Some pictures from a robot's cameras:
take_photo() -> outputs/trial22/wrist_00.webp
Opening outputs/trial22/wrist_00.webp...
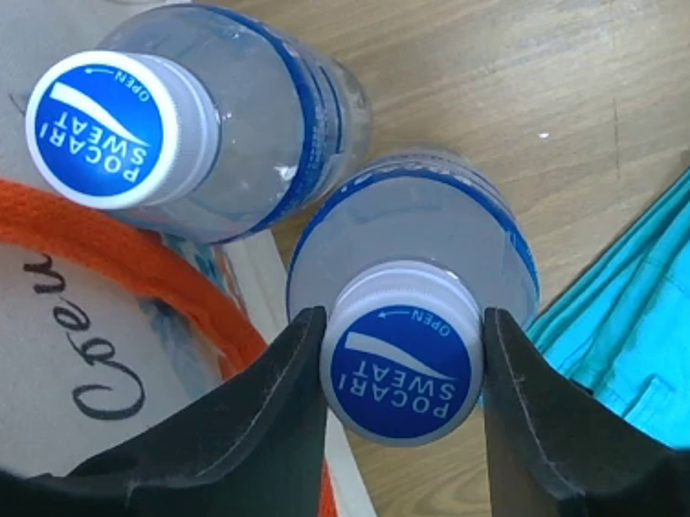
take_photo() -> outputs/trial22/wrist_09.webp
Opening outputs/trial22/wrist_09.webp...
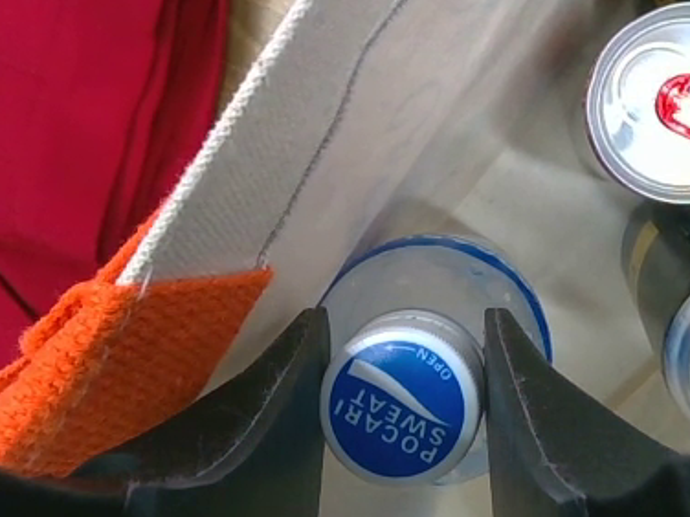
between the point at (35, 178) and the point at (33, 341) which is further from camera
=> The point at (35, 178)
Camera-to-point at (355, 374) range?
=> 4.9 in
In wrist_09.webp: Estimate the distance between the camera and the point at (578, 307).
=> 12.4 in
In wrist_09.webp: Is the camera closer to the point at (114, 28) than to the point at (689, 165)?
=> No
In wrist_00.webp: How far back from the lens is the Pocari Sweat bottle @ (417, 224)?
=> 6.6 in
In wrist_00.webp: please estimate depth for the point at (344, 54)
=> 13.1 in
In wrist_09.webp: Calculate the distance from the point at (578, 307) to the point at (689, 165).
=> 5.7 in
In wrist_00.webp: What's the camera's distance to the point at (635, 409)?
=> 11.8 in
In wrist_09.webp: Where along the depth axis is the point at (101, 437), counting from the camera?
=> 4.0 in
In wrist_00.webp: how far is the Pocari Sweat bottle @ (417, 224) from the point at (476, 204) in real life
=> 0.7 in
